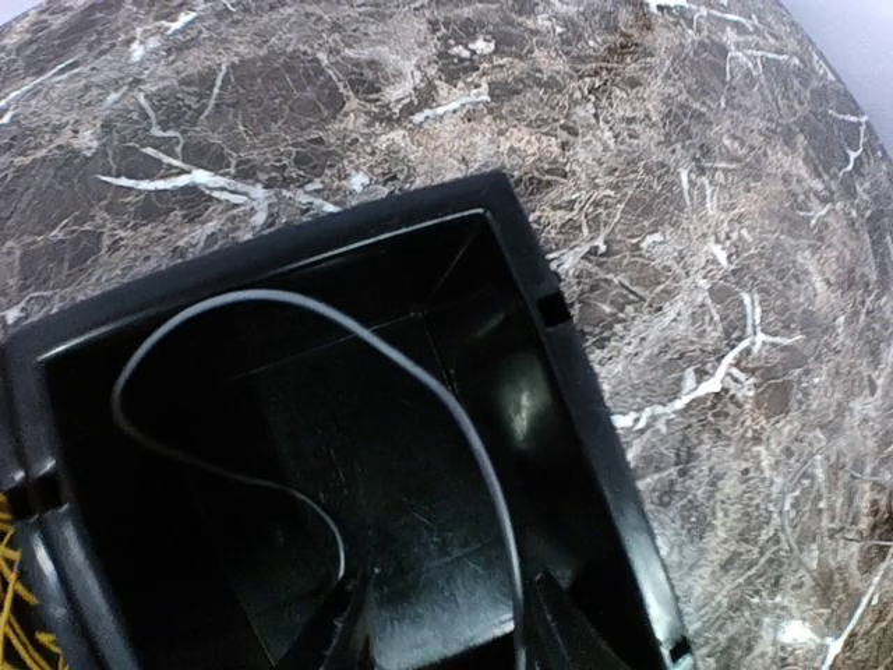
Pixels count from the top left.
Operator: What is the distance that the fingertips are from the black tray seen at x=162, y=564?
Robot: 69 millimeters.
